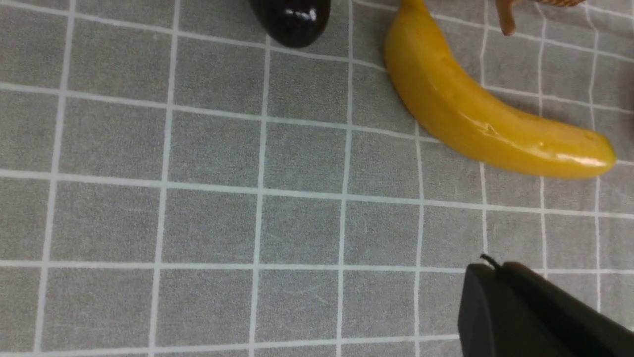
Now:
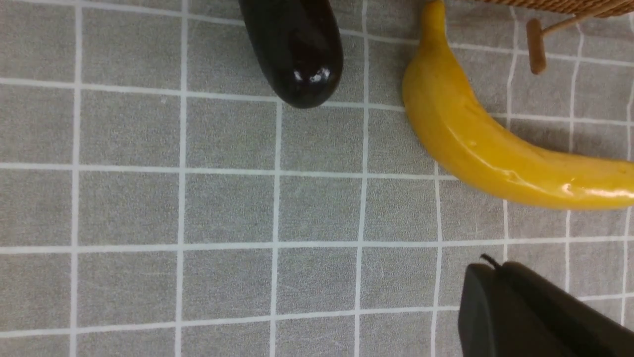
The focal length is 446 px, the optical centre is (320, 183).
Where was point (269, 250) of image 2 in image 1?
[254, 195]
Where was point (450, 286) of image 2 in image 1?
[432, 245]
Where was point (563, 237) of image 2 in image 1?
[539, 208]
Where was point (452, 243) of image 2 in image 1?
[433, 202]
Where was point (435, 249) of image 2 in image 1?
[417, 206]
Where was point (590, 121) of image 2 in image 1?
[556, 99]
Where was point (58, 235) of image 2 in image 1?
[36, 160]
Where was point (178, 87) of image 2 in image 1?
[170, 26]
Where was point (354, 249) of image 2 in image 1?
[339, 201]
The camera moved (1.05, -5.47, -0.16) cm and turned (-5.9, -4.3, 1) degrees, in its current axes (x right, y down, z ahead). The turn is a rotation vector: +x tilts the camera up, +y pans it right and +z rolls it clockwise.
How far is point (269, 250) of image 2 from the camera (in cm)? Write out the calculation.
Same point in image 1: (254, 195)
Lens distortion: small
Without the rotation = (254, 195) rotated by (5.9, 4.3, -1) degrees = (288, 150)
Disparity in y = 150 - 250 = -100 px
Pixels from centre = 150 - 183 = -33 px
Depth = (focal length * move down - pixels from centre * move ahead) / disparity = (446 * (-5.47) - (-33) * (-0.16)) / (-100) = (-2439.62 - 5.28) / (-100) = -2444.9 / (-100) = 24.4 cm
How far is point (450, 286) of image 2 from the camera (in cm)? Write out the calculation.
Same point in image 1: (432, 245)
Lens distortion: small
Without the rotation = (432, 245) rotated by (5.9, 4.3, -1) degrees = (468, 197)
Disparity in y = 197 - 286 = -89 px
Pixels from centre = 197 - 183 = 14 px
Depth = (focal length * move down - pixels from centre * move ahead) / disparity = (446 * (-5.47) - 14 * (-0.16)) / (-89) = (-2439.62 - (-2.24)) / (-89) = -2437.38 / (-89) = 27.4 cm
